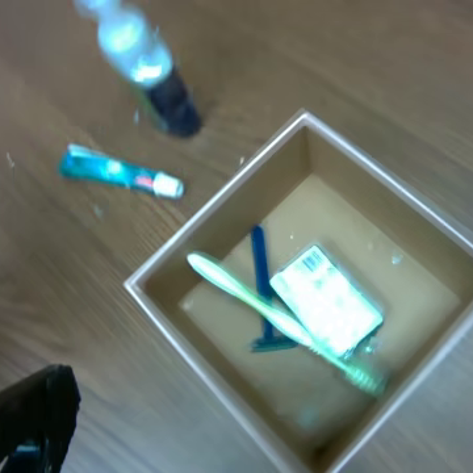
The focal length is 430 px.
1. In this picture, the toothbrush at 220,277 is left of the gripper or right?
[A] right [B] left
B
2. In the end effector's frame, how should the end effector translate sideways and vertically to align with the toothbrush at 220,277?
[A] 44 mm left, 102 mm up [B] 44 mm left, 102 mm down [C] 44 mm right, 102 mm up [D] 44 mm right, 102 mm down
B
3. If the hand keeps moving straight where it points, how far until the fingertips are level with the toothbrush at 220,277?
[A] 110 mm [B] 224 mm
B
